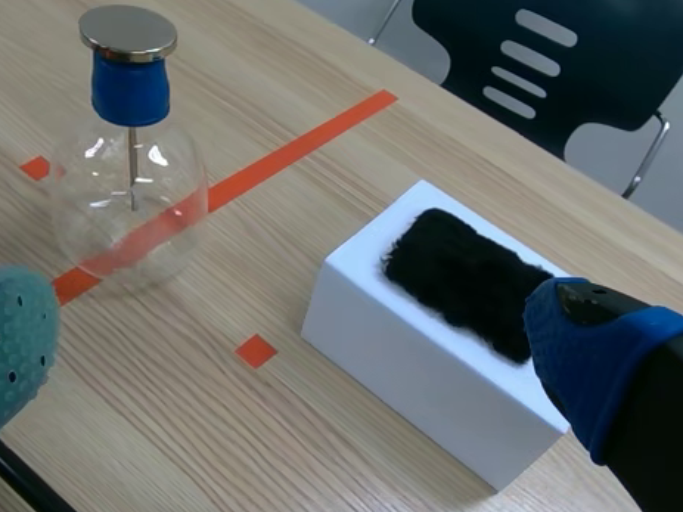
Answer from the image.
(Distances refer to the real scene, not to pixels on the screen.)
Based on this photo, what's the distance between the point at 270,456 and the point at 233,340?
8.0 cm
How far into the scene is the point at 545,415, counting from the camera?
28.5 cm
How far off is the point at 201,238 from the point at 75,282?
8.3 cm
